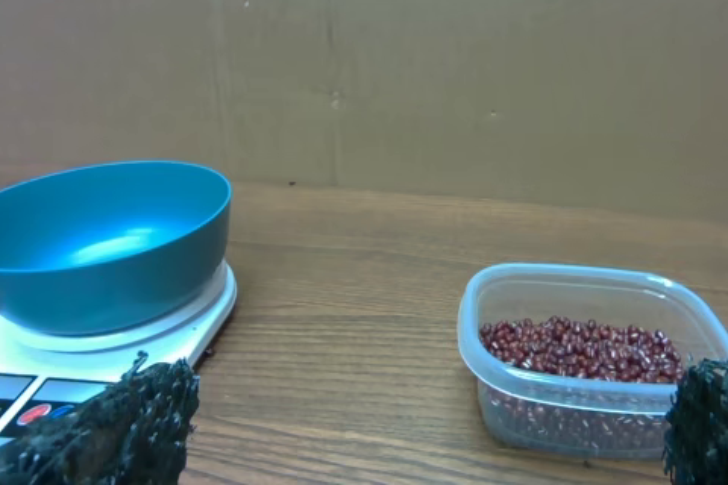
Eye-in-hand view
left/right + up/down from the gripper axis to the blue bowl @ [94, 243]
Shift 27.9 cm left and 11.6 cm down.
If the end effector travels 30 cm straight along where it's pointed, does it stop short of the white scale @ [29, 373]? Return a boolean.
false
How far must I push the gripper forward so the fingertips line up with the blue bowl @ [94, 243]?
About 27.2 cm.
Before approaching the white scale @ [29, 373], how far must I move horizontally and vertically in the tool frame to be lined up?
Go 25.5 cm left and 14.7 cm down.
